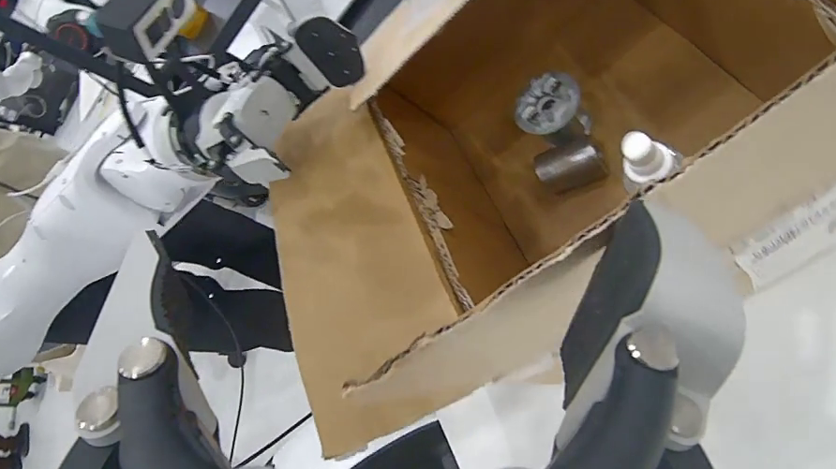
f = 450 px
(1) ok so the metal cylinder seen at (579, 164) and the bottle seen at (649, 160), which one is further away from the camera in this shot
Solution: The metal cylinder.
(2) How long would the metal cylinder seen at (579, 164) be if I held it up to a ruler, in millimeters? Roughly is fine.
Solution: 57 mm.
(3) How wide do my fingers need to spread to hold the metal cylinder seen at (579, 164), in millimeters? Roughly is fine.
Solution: 39 mm.
